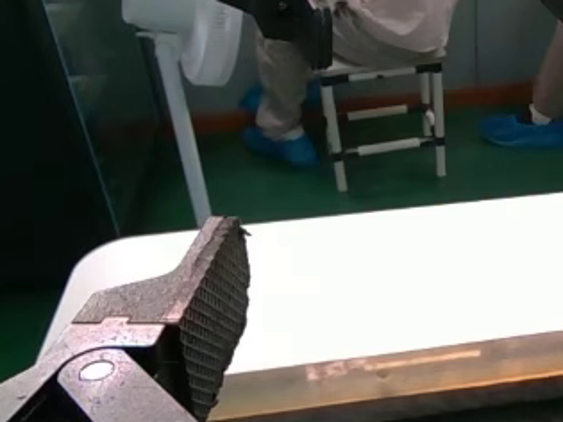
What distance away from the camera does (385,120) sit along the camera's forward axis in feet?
8.402

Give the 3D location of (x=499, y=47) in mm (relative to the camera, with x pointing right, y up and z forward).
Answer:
(757, 574, 2633)

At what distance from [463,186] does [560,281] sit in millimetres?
1709

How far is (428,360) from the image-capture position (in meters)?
0.579

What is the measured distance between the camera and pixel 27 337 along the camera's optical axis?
2081mm

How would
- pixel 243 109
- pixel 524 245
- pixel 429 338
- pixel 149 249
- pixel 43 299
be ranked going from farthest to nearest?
1. pixel 243 109
2. pixel 43 299
3. pixel 149 249
4. pixel 524 245
5. pixel 429 338

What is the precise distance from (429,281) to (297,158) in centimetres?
187.8

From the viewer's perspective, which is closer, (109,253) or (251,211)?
(109,253)

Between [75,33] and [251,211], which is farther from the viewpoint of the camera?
[251,211]

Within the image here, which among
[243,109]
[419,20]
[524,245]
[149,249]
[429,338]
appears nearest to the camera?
[429,338]

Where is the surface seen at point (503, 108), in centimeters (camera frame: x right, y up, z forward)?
(79.8, 37.4, 273.4)

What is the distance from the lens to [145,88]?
8.650 feet

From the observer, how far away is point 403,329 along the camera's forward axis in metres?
0.643

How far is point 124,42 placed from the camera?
8.001 ft

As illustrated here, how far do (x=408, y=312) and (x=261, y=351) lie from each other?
0.412 feet

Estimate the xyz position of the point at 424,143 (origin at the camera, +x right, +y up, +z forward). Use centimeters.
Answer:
(43.7, 20.5, 235.6)

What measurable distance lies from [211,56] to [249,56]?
1.092m

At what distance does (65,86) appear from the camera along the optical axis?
6.090ft

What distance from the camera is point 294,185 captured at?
8.238 ft

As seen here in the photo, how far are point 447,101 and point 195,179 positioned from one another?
1.136m

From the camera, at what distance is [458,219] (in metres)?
0.769

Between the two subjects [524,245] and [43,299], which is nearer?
[524,245]

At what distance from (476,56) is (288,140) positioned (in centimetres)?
72.9
